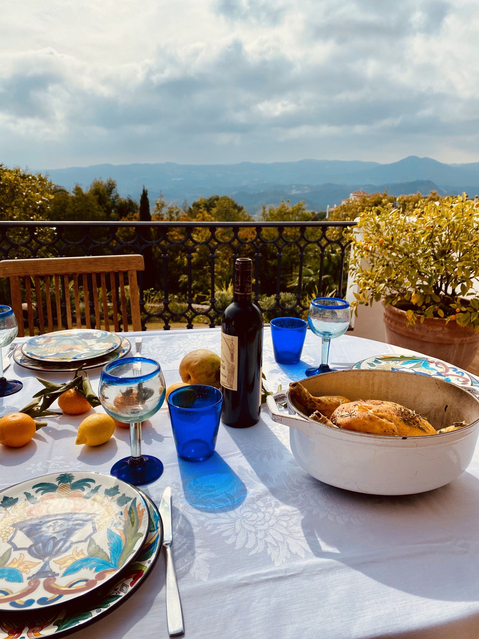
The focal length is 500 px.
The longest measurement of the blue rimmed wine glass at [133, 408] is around 188 mm.
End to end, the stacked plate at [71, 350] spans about 277 mm.
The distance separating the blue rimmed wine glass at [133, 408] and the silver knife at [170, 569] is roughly 220 mm.
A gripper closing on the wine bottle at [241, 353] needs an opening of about 68 mm.
